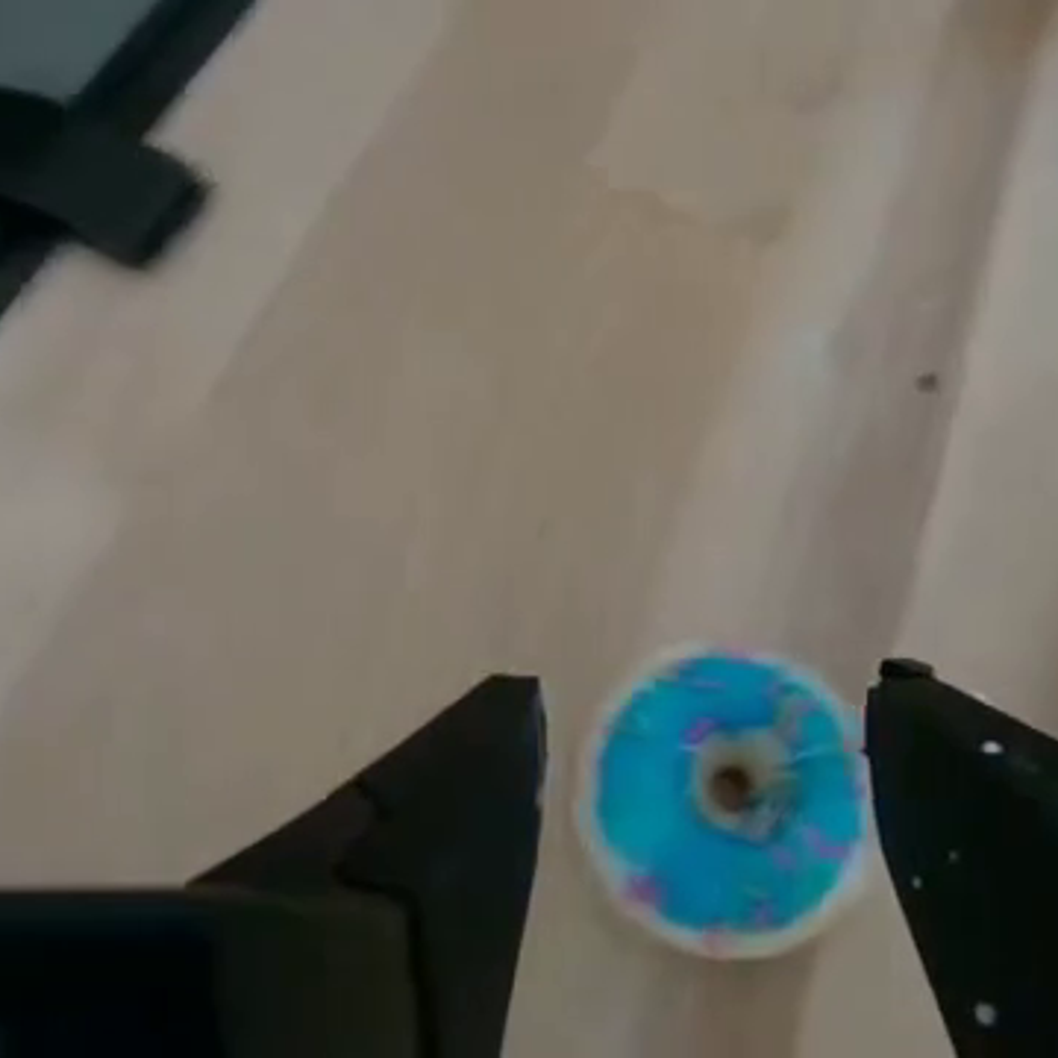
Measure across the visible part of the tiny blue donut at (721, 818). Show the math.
True size: about 4.3 cm
Opposite edges: (710, 956), (737, 655)
Size in pixels = sqrt((737 - 710)^2 + (956 - 655)^2) = 302 px
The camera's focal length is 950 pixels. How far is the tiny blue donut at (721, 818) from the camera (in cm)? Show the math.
Distance = focal length * true size / size in pixels = 950 * 4.3 / 302 = 13.5 cm
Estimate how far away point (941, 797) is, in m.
0.085
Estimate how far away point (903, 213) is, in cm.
19.7
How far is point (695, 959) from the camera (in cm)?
14.0
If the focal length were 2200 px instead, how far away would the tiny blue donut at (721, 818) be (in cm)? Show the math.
Distance = focal length * true size / size in pixels = 2200 * 4.3 / 302 = 31.3 cm
